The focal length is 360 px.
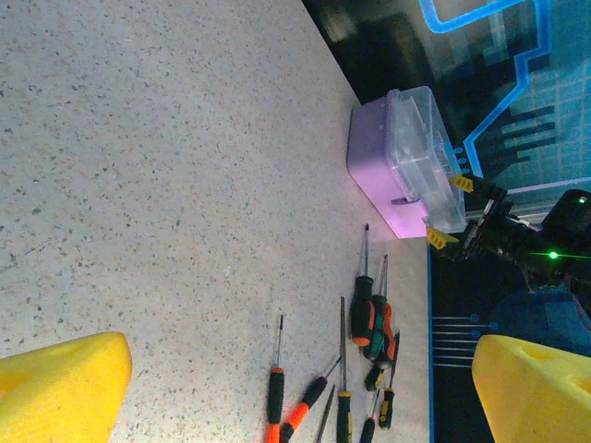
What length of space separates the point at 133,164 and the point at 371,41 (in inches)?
18.68

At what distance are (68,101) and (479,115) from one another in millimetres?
675

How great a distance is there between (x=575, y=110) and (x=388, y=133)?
37.3 cm

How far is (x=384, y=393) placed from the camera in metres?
0.540

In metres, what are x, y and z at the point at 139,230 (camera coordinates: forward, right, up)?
(0.244, -0.106, -0.006)

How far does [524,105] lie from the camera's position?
63.5 cm

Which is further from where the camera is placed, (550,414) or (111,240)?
(111,240)

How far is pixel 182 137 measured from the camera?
0.944 feet

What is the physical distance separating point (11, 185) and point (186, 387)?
171 mm

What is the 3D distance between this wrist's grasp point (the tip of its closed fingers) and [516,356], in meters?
0.049

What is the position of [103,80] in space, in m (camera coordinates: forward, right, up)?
(0.237, -0.128, 0.094)

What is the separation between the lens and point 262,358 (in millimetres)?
330

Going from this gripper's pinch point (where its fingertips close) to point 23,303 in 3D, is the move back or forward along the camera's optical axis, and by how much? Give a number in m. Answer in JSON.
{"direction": "forward", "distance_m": 0.089}

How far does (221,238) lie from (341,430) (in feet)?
0.915

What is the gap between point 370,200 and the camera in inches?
24.08

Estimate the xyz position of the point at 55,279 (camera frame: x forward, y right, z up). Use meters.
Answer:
(0.196, -0.132, -0.032)

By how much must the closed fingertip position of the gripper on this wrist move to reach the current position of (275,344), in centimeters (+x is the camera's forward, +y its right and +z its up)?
(25.6, -2.1, -8.6)

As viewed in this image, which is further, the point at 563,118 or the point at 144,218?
the point at 563,118

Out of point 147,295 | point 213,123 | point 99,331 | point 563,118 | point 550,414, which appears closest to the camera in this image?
point 550,414

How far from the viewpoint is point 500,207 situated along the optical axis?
538 mm

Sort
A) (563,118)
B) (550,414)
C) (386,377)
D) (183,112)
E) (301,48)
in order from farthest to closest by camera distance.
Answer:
(563,118) > (386,377) > (301,48) > (183,112) > (550,414)

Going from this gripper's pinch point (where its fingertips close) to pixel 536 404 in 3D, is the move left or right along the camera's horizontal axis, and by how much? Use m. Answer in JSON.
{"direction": "right", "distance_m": 0.046}

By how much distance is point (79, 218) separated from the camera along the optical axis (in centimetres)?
21.2

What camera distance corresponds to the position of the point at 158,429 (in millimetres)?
234

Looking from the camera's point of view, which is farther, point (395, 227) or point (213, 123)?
point (395, 227)

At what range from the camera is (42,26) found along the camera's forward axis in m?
0.209

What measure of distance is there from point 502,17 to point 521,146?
0.973 ft
